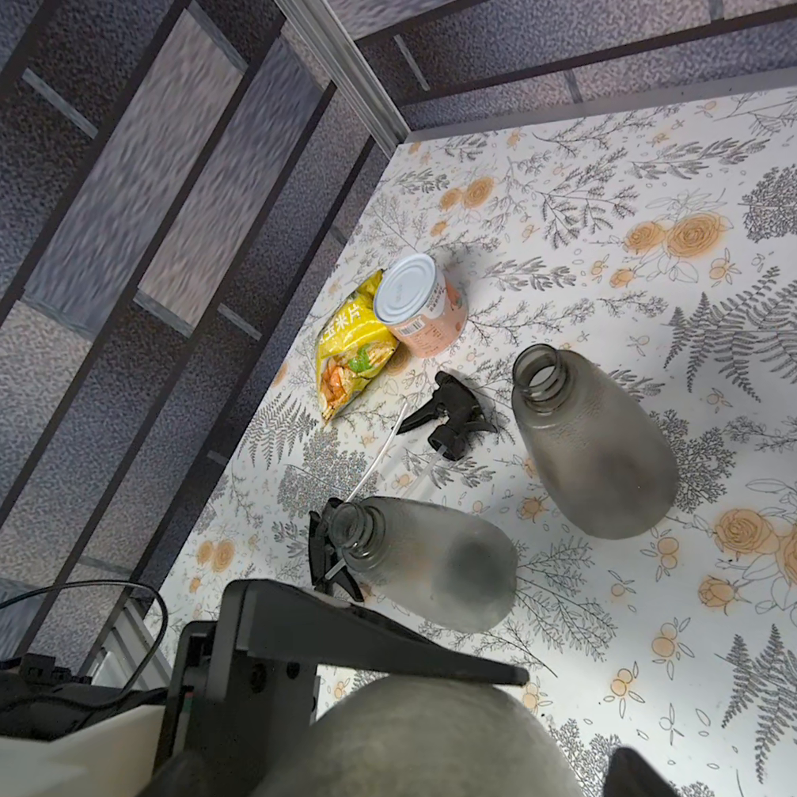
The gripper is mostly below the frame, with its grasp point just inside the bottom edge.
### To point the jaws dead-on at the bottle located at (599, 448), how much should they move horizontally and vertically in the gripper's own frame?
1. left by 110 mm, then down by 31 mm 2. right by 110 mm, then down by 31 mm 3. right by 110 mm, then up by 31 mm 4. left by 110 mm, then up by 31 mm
2.

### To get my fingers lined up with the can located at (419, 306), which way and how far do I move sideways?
right by 16 mm

